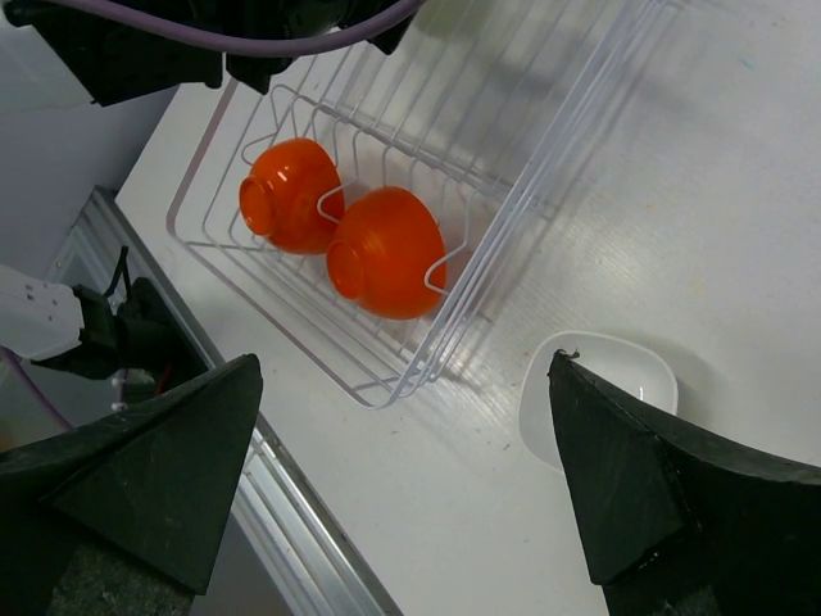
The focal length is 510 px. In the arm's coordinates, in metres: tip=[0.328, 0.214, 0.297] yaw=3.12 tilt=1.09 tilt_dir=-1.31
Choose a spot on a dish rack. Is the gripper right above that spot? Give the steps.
Dish rack: at (468, 118)
Going straight down, the gripper lands at: (587, 377)
Error right in the picture ≈ -0.095 m
Error up in the picture ≈ 0.240 m
Picture right, in the arm's axes = (cos(yaw), sin(yaw)) = (cos(3.12), sin(3.12)) = (-1.000, 0.022)
Picture up, in the arm's axes = (-sin(yaw), cos(yaw)) = (-0.022, -1.000)
Move = error right × picture right + error up × picture up = -0.095 × (-1.000, 0.022) + 0.240 × (-0.022, -1.000) = (0.090, -0.242) m
Target = tip + move = (0.328, 0.214) + (0.090, -0.242) = (0.418, -0.028) m
Length of the move = √(0.090² + (-0.242)²) = 0.258 m
Lined up (within 0.02 m)? 0.258 ≥ 0.02, so no
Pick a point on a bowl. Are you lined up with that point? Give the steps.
Bowl: at (286, 185)
Going straight down, the gripper lands at: (587, 377)
Error right in the picture ≈ -0.225 m
Error up in the picture ≈ 0.163 m
Picture right, in the arm's axes = (cos(yaw), sin(yaw)) = (cos(3.12), sin(3.12)) = (-1.000, 0.022)
Picture up, in the arm's axes = (-sin(yaw), cos(yaw)) = (-0.022, -1.000)
Move = error right × picture right + error up × picture up = -0.225 × (-1.000, 0.022) + 0.163 × (-0.022, -1.000) = (0.221, -0.168) m
Target = tip + move = (0.328, 0.214) + (0.221, -0.168) = (0.549, 0.046) m
Length of the move = √(0.221² + (-0.168)²) = 0.278 m
Lined up (within 0.02 m)? 0.278 ≥ 0.02, so no
